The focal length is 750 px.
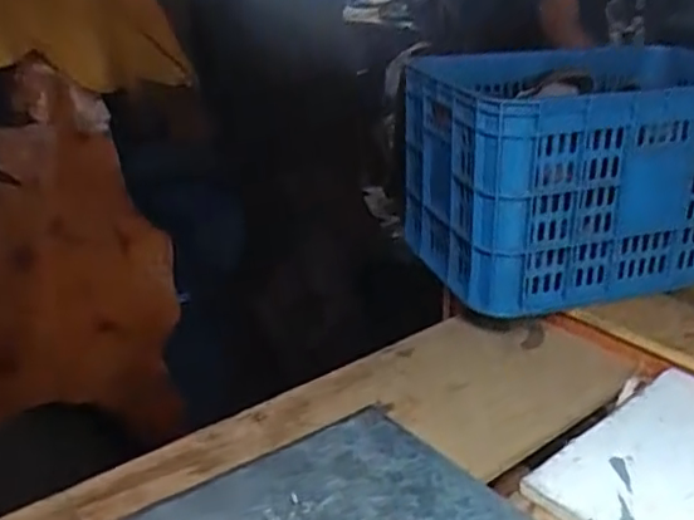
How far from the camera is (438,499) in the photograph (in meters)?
0.805

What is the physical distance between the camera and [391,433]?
2.974 ft

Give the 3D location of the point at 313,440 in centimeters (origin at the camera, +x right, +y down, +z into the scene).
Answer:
(-4.0, 21.8, 90.7)

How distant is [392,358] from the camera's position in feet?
3.481

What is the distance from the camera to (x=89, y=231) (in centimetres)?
145.8

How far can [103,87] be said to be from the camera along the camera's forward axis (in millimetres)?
1579

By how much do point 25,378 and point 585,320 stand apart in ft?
3.563

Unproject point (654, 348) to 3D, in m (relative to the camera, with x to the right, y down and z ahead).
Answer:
(0.422, 0.122, 1.009)

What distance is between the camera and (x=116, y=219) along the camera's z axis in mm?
1469

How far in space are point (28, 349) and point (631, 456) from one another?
114.9 cm

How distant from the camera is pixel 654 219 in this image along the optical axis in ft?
3.464

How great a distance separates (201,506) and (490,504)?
12.22 inches

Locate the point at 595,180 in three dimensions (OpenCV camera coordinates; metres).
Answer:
(0.337, -0.108, 1.000)

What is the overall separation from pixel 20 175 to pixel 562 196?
0.956m

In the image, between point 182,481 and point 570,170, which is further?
point 570,170

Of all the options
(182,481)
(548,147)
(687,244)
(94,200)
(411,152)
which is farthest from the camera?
(94,200)

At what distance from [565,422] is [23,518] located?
24.65 inches

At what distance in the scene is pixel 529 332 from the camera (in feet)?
3.715

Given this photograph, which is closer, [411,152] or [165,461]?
[165,461]

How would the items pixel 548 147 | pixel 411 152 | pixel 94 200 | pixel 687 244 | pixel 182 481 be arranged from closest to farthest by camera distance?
pixel 182 481
pixel 548 147
pixel 687 244
pixel 411 152
pixel 94 200

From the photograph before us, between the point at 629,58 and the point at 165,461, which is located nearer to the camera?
the point at 165,461

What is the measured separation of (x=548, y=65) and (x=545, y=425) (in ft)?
2.098

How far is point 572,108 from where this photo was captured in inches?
36.97
